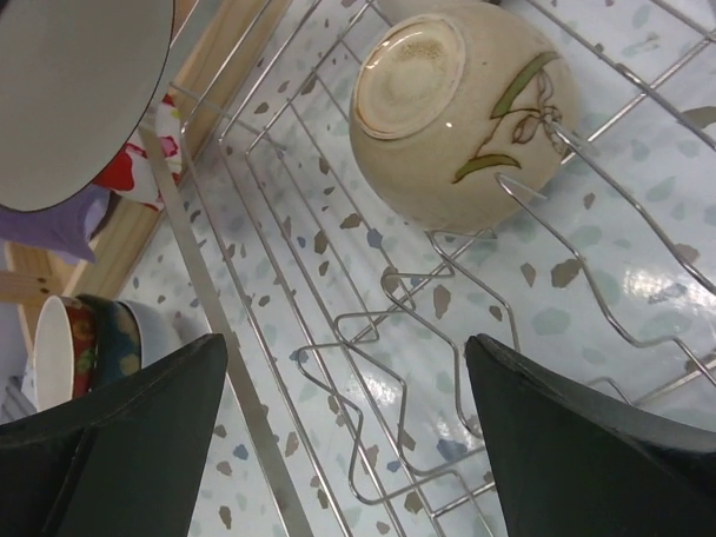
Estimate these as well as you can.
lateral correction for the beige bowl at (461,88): Right
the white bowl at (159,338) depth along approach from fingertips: 14.0 cm
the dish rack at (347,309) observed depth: 33.2 cm
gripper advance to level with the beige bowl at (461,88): 10.5 cm
